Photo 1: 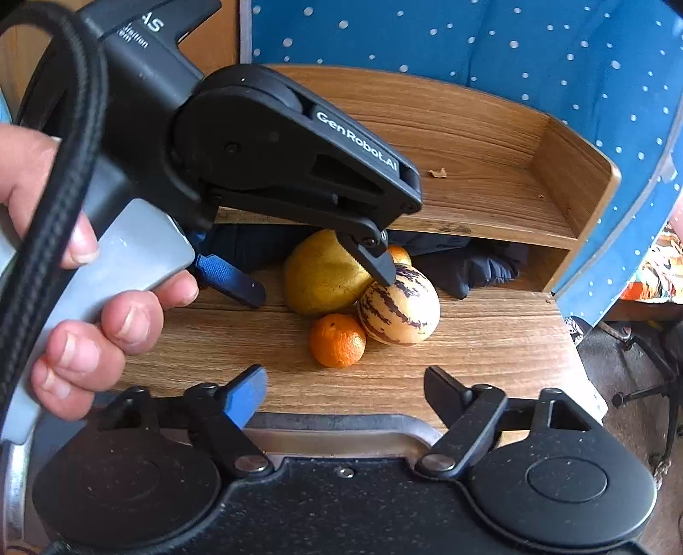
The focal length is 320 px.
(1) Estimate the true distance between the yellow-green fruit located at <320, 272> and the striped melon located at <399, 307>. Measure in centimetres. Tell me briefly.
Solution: Close to 4.9 cm.
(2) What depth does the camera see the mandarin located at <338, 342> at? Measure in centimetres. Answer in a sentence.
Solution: It's 18.3 cm away.
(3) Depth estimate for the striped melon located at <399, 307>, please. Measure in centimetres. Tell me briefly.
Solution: About 17.8 cm.
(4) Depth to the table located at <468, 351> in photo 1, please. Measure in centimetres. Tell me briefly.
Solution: Looks like 21.3 cm.
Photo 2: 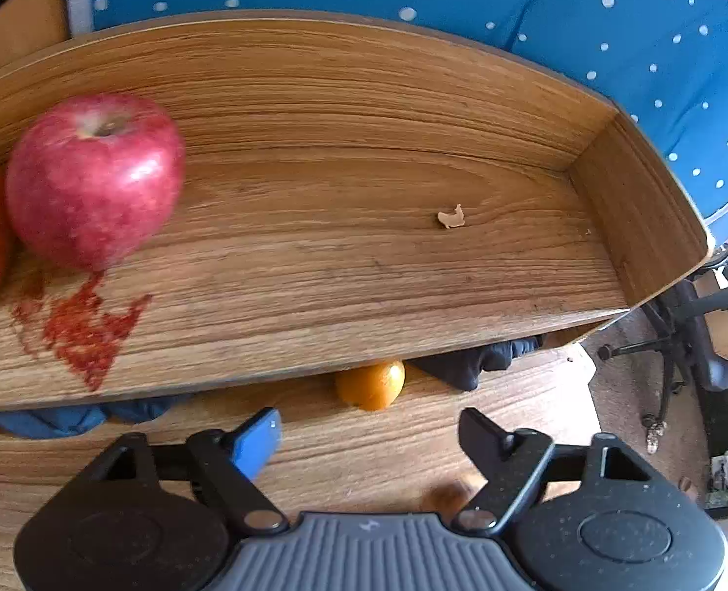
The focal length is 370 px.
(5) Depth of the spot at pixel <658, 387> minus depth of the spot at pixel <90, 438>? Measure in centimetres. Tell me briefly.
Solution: 107.1 cm.
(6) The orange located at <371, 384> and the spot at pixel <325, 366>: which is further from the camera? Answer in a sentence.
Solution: It would be the orange located at <371, 384>.
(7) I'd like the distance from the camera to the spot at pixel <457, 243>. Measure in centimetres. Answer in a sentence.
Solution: The camera is 16.0 cm from the spot at pixel <457, 243>.
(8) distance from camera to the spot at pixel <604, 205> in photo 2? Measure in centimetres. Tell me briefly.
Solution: Maybe 19.1 cm.
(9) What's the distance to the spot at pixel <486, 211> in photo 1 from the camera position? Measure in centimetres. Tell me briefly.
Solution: About 21.1 cm.
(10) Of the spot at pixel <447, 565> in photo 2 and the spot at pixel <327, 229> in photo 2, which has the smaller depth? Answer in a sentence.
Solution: It looks like the spot at pixel <447, 565> in photo 2 is nearer.
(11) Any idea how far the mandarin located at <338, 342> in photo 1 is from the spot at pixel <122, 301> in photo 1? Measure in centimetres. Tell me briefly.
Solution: 12.8 cm
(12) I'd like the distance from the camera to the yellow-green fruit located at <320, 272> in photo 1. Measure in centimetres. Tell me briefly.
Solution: Somewhere near 18.4 cm.
